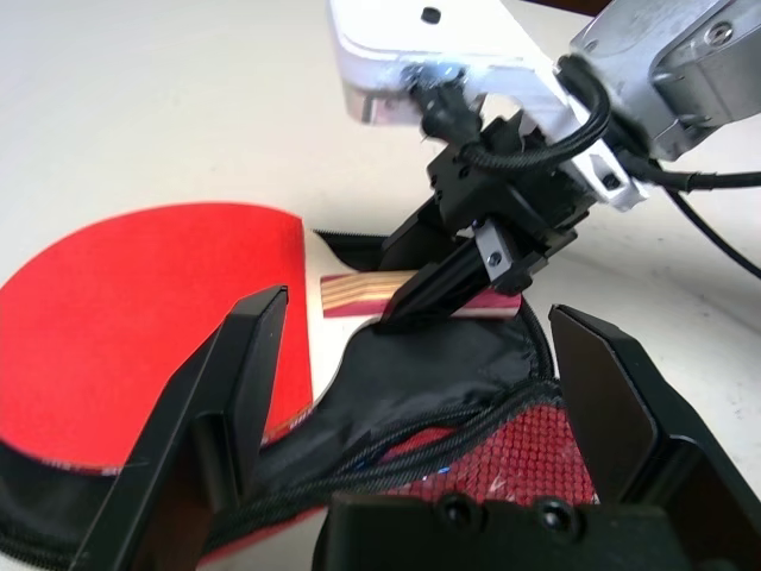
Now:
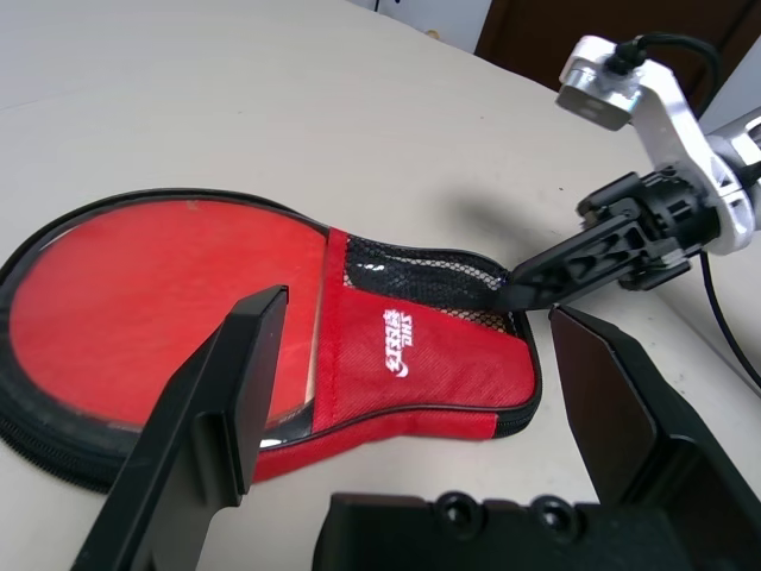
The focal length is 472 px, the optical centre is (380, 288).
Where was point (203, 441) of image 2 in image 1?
on the gripper
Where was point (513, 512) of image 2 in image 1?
on the gripper
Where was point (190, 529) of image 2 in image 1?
on the gripper
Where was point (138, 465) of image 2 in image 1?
on the gripper
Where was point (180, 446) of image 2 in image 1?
on the gripper
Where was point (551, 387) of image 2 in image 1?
hidden
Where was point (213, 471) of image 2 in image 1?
on the gripper
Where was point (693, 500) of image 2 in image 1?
on the gripper
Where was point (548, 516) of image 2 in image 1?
on the gripper
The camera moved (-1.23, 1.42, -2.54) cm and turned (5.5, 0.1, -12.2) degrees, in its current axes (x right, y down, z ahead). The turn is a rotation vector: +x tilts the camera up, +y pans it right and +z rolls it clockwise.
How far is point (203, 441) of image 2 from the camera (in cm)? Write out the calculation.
Same point in image 1: it moves with the camera, so can't triangulate
Depth ~ 7.9 cm
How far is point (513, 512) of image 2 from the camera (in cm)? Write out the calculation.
Same point in image 1: it moves with the camera, so can't triangulate
Depth ~ 6.1 cm
